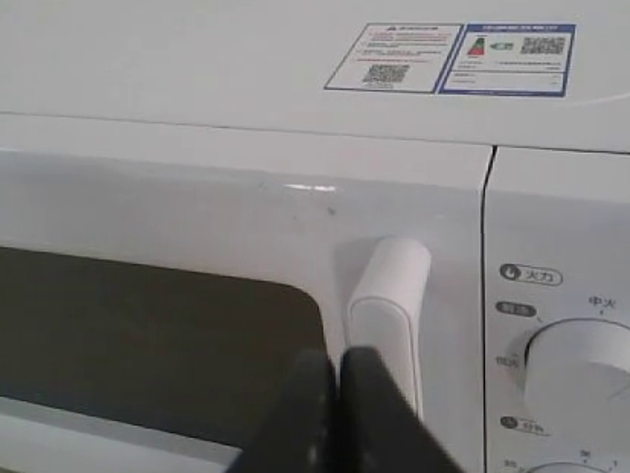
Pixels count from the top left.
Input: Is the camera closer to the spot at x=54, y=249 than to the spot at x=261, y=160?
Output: No
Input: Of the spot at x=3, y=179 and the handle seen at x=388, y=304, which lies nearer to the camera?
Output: The nearer one is the handle seen at x=388, y=304.
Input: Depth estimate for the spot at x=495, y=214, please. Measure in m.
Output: Maybe 0.238m.
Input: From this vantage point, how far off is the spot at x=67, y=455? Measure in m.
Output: Roughly 0.449m.
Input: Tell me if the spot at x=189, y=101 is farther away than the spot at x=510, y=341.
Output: Yes
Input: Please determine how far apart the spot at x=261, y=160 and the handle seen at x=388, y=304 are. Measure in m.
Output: I get 0.075m.
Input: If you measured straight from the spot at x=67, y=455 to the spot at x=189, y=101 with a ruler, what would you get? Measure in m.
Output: Roughly 0.242m.
